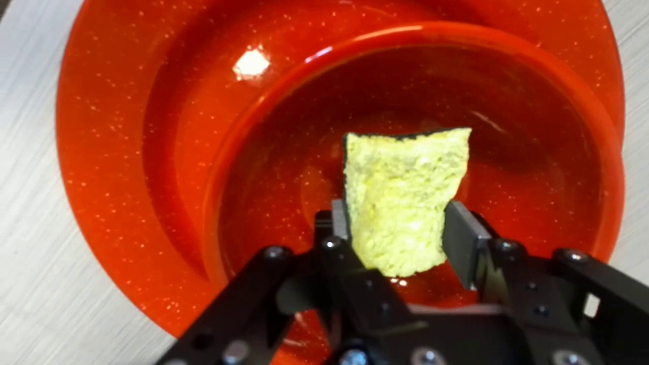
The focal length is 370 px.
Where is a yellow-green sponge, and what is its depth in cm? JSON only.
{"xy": [405, 198], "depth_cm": 15.6}
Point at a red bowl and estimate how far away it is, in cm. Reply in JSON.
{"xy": [552, 152], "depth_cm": 16.4}
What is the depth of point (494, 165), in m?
0.185
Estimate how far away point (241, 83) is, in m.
0.174
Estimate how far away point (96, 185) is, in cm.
17.5
